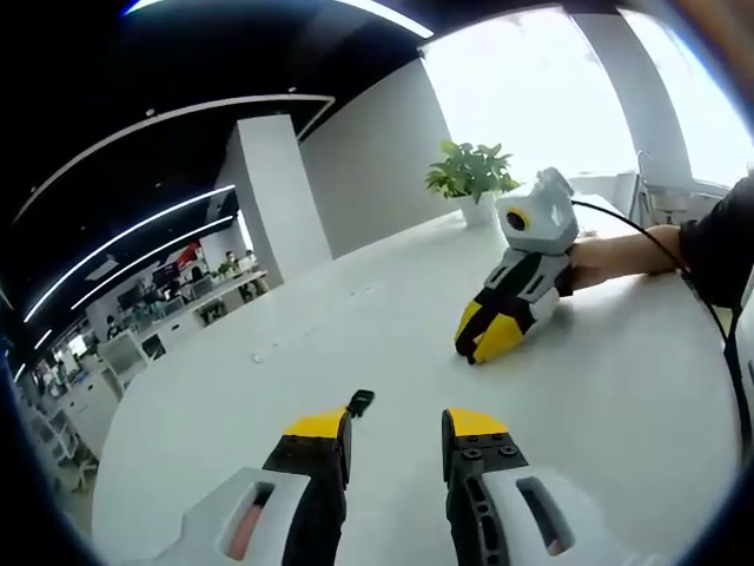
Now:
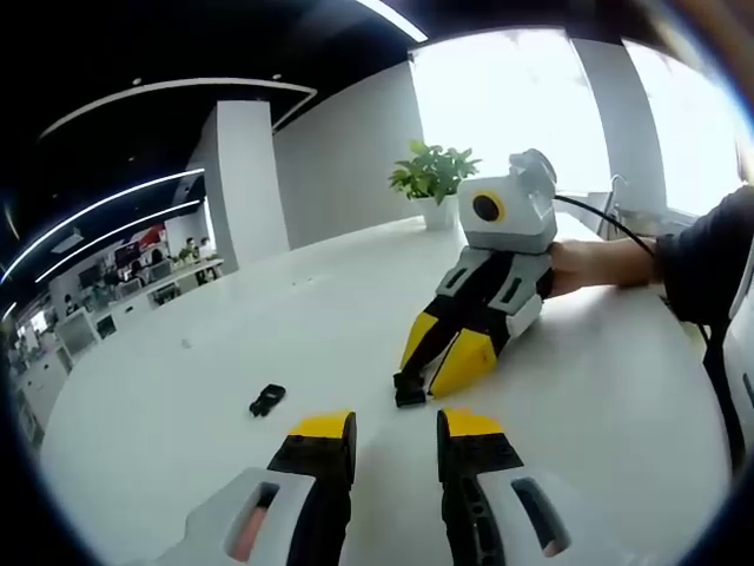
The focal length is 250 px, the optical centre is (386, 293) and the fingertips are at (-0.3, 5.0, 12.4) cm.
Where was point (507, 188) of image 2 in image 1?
[530, 204]
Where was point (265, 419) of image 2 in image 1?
[360, 419]
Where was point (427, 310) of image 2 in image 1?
[475, 299]
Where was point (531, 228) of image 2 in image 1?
[552, 234]
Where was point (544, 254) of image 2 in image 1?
[564, 254]
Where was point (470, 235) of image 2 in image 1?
[509, 239]
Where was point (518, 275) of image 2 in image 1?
[543, 272]
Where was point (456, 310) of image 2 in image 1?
[495, 299]
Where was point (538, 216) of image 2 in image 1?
[556, 225]
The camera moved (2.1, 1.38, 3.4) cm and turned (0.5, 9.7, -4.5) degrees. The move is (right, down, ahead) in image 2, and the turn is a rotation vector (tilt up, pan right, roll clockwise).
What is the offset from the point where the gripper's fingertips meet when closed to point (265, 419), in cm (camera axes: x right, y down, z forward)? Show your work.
Match in image 1: (360, 419)
Lens distortion: too large to triangulate
Depth ~ 14.8 cm
Right of the camera ~ -8.7 cm
Down from the camera ~ 9.0 cm
Offset = (right, down, depth) - fingertips = (-8.7, 9.0, 14.8) - (-0.3, 5.0, 12.4) = (-8.4, 4.0, 2.4) cm
Is that point where the fingertips would close? no
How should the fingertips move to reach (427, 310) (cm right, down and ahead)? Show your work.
Match in image 1: (475, 299)
Lens distortion: small
Corrected for the turn = (475, 299) rotated by (-0.5, -9.7, 4.5) degrees = (429, 306)
Shift in y = 306 - 310 = -4 px, too small to triangulate
Depth ~ 19.3 cm
Right of the camera = (x - centre x) * depth / focal length = (427 - 386) * 19.3 / 250 = 3.2 cm
Down from the camera = (y - centre y) * depth / focal length = (310 - 293) * 19.3 / 250 = 1.3 cm
Offset = (right, down, depth) - fingertips = (3.2, 1.3, 19.3) - (-0.3, 5.0, 12.4) = (3.5, -3.7, 6.9) cm
Is that point where the fingertips would close? no
